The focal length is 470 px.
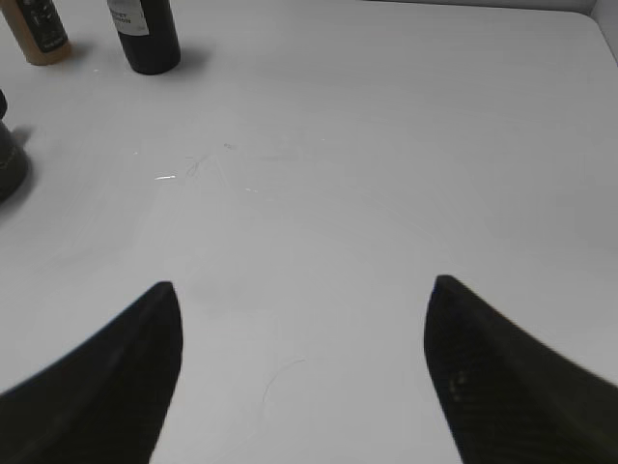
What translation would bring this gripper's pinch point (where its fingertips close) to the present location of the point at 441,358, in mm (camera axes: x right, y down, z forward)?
(31, 8, -11)

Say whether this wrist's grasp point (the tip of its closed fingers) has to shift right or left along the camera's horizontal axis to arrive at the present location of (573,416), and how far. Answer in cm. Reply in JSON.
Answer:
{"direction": "right", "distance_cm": 3.7}

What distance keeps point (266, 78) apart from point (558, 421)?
496 mm

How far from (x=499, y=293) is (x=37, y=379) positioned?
1.095 ft

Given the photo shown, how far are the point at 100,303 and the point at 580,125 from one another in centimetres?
46.2

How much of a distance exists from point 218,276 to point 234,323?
0.136 ft

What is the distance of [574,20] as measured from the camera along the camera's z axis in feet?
1.928

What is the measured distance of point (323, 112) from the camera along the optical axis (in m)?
0.485

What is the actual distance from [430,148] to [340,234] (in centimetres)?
13.5

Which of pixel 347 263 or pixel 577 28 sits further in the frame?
pixel 577 28

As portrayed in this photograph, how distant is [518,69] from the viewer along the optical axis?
1.730 feet

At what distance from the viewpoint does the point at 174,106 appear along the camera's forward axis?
19.40 inches

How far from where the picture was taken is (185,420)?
0.298 metres

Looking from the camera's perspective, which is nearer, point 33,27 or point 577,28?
point 33,27

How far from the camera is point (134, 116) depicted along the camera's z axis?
484 millimetres

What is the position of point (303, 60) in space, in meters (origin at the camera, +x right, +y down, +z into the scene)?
(-0.008, -0.176, 0.544)

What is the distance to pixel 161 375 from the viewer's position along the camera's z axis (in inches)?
4.12

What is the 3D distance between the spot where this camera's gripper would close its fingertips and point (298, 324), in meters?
0.224

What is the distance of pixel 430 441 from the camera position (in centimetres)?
29.1

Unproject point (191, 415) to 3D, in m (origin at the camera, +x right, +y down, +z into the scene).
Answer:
(-0.075, 0.126, 0.300)

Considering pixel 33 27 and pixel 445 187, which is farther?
pixel 33 27

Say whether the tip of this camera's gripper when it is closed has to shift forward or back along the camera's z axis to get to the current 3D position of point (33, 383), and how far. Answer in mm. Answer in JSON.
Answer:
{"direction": "back", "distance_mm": 46}

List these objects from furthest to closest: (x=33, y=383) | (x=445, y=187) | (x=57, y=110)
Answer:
(x=57, y=110), (x=445, y=187), (x=33, y=383)

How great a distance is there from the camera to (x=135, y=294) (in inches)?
13.95

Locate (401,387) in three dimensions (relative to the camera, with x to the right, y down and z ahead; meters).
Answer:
(0.059, 0.113, 0.311)

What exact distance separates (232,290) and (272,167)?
0.429 ft

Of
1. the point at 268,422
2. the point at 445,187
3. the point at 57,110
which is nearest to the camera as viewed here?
the point at 268,422
